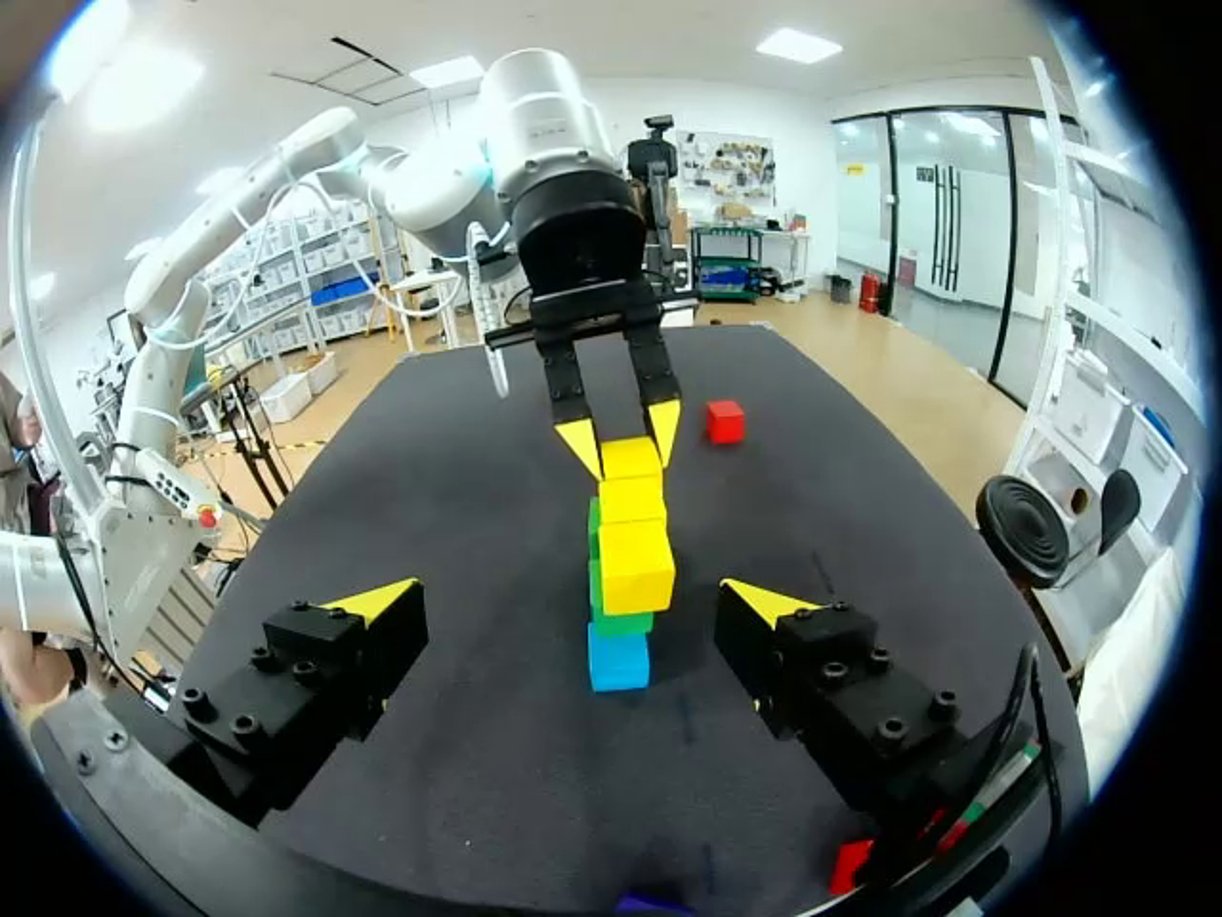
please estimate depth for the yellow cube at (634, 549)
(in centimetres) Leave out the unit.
16.6
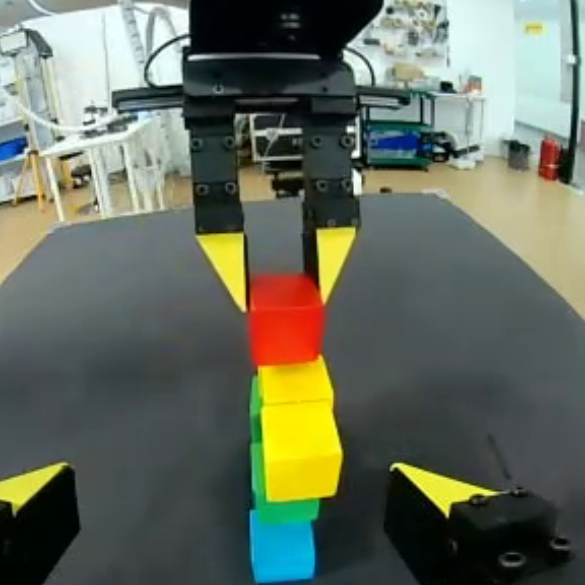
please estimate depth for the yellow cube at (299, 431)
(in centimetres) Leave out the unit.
16.6
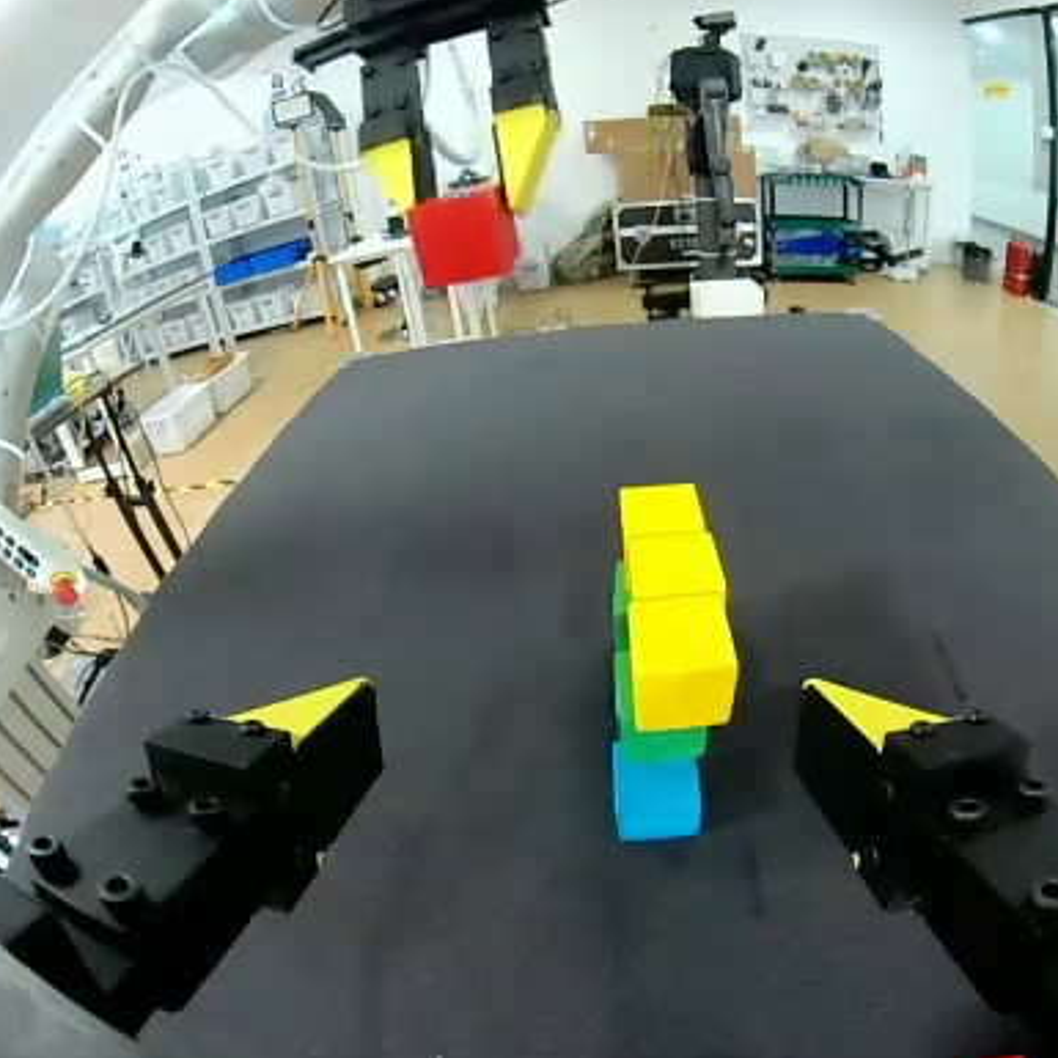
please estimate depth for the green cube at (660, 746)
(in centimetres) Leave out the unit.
18.6
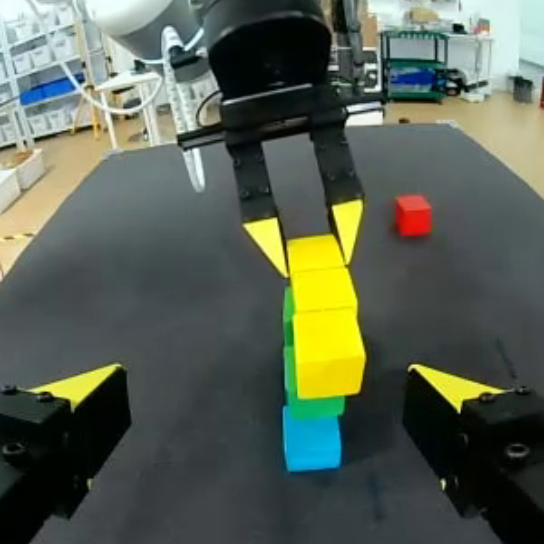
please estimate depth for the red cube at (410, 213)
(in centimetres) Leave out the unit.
36.8
